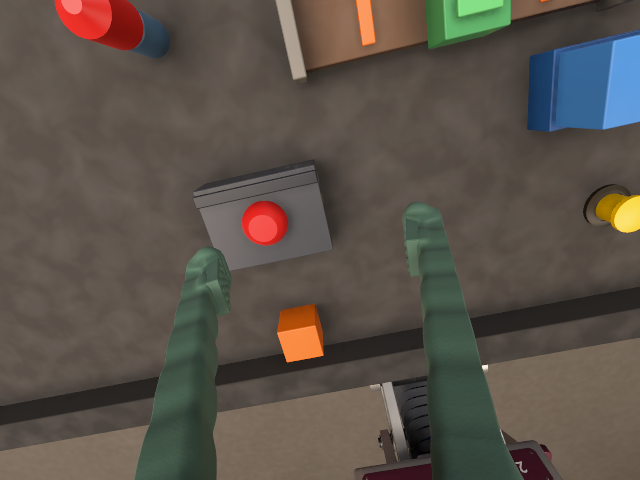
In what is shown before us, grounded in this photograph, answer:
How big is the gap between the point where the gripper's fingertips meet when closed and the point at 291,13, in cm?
27.8

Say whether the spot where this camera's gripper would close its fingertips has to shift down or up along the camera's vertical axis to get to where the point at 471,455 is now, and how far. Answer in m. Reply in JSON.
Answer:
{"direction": "down", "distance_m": 0.034}

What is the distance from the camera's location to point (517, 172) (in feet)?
1.472

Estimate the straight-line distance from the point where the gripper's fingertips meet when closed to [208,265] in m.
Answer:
0.056

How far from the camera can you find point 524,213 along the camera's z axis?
1.550 feet

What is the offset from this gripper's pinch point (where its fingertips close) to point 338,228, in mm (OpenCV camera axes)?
(31, -20, 302)

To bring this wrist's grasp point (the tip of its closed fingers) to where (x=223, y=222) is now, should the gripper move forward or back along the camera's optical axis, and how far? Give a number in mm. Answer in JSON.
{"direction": "forward", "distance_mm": 242}

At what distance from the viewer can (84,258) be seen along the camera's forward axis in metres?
0.486

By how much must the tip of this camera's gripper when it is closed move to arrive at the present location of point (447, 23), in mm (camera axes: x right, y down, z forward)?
(130, -218, 139)

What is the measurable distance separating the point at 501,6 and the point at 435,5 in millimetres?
62

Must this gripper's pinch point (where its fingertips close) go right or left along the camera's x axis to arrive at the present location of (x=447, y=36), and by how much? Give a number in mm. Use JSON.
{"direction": "right", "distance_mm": 132}

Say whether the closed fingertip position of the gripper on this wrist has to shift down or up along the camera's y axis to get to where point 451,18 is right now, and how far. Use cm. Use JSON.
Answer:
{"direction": "up", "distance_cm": 22.2}

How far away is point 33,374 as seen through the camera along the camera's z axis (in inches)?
22.46

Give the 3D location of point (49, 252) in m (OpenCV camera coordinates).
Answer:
(-0.414, 0.019, 0.481)

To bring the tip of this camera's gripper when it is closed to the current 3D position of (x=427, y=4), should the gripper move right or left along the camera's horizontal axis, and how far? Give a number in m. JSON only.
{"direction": "right", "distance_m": 0.120}

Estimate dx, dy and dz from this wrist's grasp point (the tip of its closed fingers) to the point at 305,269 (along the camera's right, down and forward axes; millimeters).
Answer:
(-20, 45, 327)

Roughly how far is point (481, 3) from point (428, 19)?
0.061 meters

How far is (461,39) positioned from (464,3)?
44 mm

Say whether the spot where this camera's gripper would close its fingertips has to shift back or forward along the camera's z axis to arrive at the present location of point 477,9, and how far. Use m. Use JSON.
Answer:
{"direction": "forward", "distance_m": 0.129}

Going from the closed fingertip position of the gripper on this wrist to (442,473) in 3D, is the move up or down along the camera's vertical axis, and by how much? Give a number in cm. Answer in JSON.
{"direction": "down", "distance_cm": 3.6}
